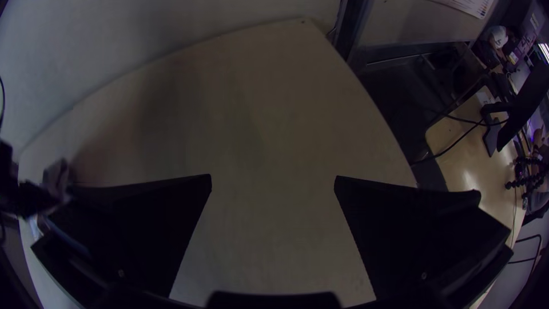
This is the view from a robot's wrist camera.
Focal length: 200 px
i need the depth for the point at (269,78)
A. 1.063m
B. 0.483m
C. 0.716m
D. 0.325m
D
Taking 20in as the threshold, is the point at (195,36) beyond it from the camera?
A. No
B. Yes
A
